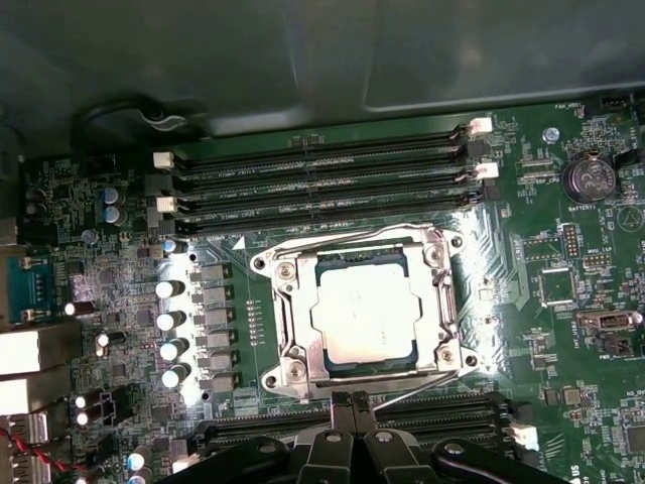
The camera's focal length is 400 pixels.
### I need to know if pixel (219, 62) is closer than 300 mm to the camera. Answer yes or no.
yes

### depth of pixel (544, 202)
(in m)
About 0.191 m.

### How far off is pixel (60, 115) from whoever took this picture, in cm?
Its depth is about 15.9 cm.

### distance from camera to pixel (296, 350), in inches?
7.3 in or so.

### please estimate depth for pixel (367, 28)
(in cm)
Pixel (367, 28) sits about 12.4 cm away.

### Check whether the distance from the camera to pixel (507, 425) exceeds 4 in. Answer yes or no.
yes

